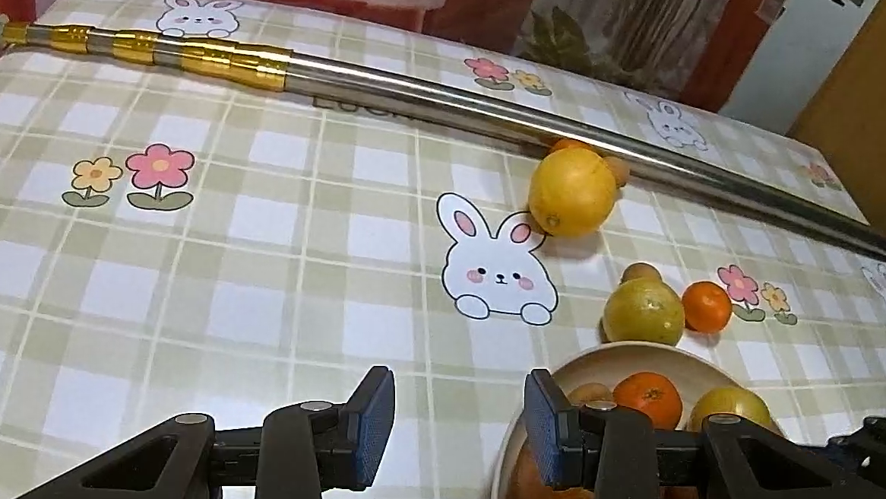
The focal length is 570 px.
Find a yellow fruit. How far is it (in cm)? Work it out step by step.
Pixel: (574, 190)
Opposite edges: (572, 147), (572, 236)
Size in pixels = 236 - 147 = 89 px
Actual size ≈ 5.6 cm
Distance = focal length * actual size / size in pixels = 570 * 5.6 / 89 = 35.9 cm
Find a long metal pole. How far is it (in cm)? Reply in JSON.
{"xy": [257, 67], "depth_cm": 36.0}
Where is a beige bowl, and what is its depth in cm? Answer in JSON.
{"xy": [608, 362], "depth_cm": 28.2}
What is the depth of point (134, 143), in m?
0.303
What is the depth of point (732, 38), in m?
0.760
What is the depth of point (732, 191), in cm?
45.8
